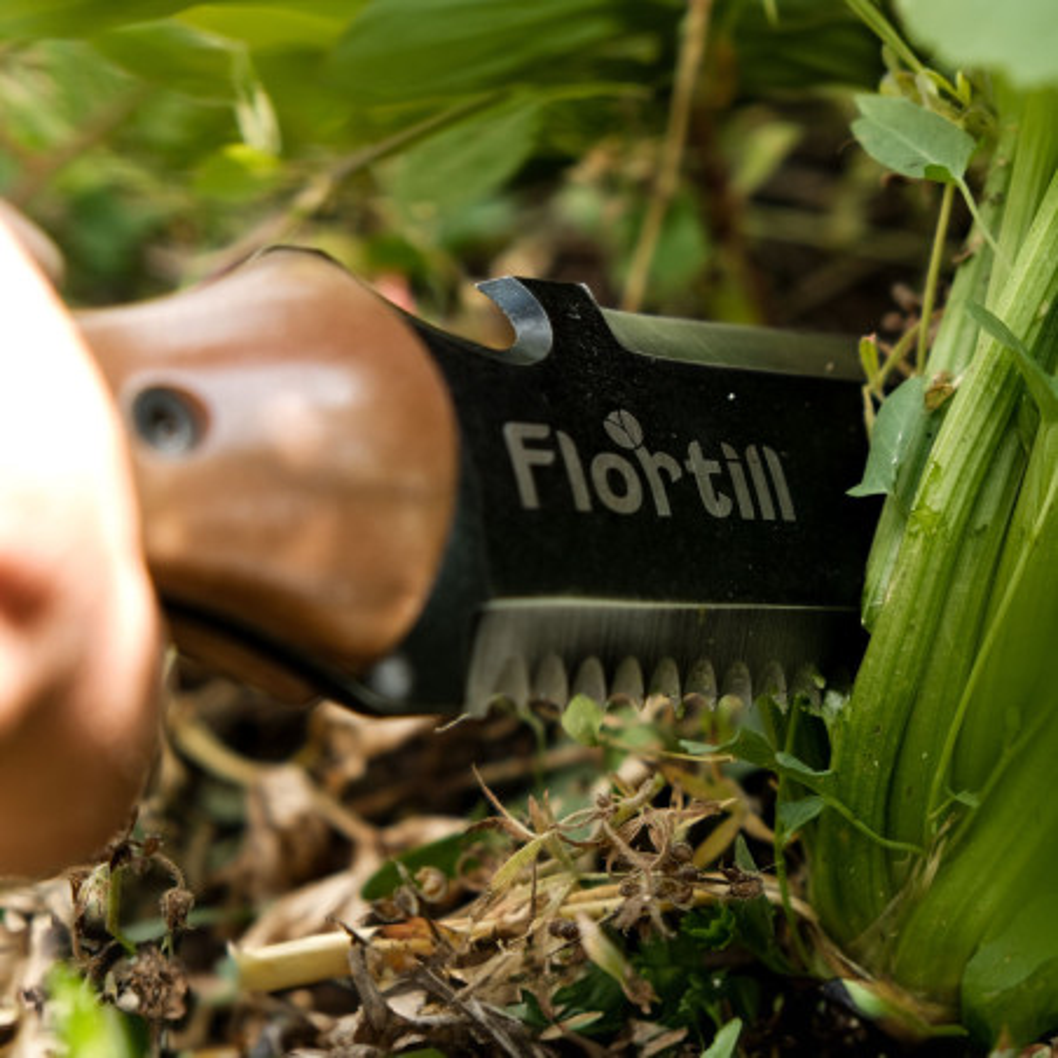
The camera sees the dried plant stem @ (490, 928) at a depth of 30.9 centimeters.
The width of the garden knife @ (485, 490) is 5.7 centimeters.
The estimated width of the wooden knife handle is 5.3 centimeters.
